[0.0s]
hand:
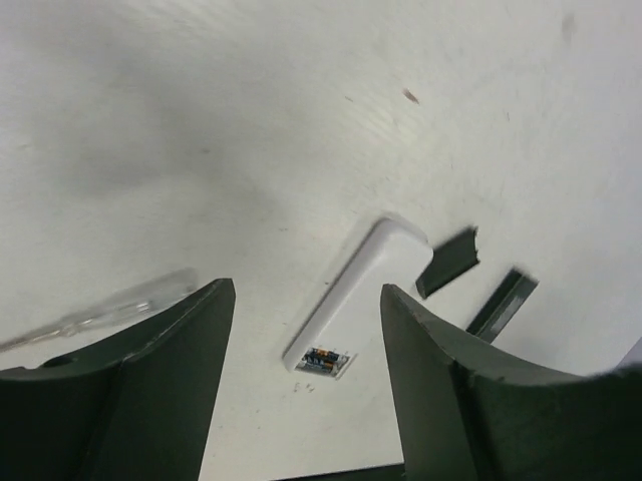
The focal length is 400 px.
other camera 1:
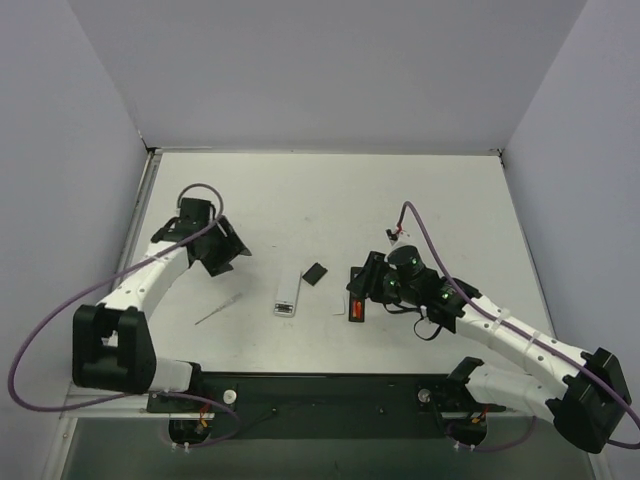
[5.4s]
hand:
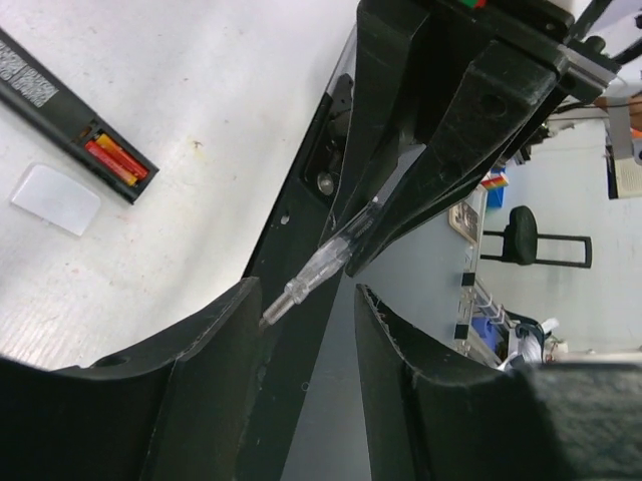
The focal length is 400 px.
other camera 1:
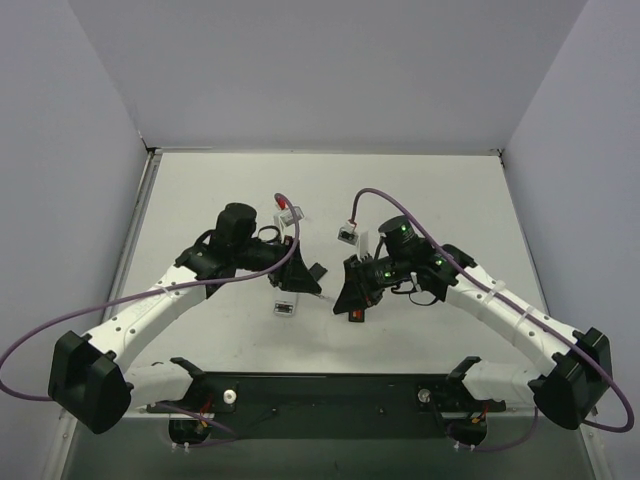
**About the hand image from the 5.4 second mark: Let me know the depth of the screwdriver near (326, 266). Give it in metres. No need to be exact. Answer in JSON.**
{"answer_m": 0.18}

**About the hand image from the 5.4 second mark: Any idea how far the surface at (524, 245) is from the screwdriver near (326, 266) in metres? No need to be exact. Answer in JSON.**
{"answer_m": 2.19}

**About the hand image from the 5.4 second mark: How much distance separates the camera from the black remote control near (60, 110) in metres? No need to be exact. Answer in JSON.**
{"answer_m": 0.27}

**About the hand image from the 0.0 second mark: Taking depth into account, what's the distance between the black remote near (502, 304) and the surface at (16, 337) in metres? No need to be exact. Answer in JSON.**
{"answer_m": 0.37}

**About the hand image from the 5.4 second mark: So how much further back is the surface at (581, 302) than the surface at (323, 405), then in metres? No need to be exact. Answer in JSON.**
{"answer_m": 1.68}

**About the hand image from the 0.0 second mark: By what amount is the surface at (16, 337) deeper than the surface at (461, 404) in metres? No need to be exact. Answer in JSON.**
{"answer_m": 0.13}

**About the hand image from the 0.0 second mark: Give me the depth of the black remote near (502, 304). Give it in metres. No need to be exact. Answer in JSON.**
{"answer_m": 0.37}

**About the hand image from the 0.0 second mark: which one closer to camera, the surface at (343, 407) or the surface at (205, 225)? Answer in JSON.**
{"answer": "surface at (205, 225)"}

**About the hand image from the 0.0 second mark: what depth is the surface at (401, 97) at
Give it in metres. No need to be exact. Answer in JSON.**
{"answer_m": 0.23}

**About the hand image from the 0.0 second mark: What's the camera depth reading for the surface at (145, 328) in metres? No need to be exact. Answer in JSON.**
{"answer_m": 0.10}

